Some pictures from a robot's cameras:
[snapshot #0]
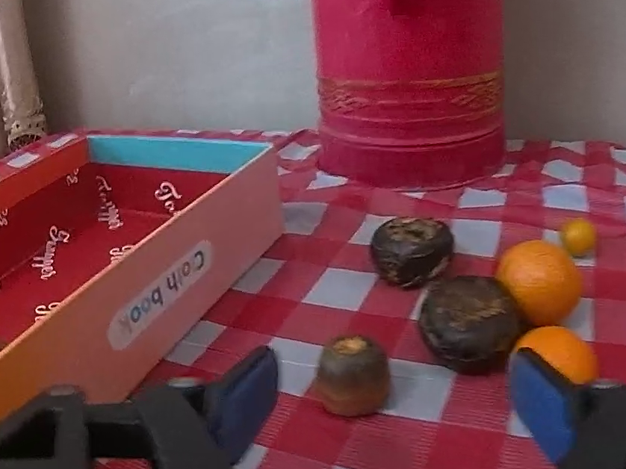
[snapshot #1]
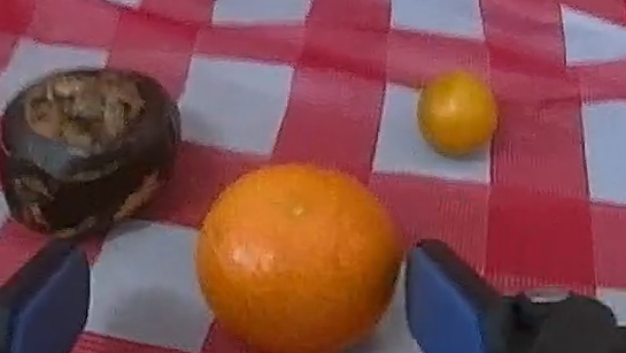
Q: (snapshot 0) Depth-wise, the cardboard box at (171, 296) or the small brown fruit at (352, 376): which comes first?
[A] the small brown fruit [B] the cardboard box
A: A
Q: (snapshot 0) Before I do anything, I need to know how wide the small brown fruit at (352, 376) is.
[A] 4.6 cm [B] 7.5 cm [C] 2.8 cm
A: C
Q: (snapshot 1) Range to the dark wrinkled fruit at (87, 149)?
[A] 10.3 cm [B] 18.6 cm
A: B
